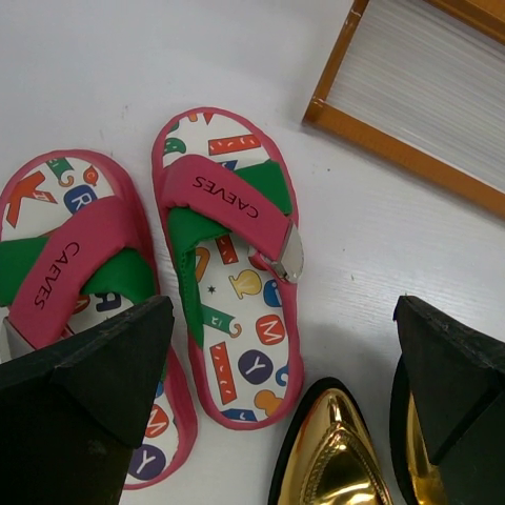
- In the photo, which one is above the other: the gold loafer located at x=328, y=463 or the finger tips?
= the finger tips
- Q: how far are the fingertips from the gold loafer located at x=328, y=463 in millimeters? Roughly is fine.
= 204
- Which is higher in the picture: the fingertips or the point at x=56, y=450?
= the fingertips
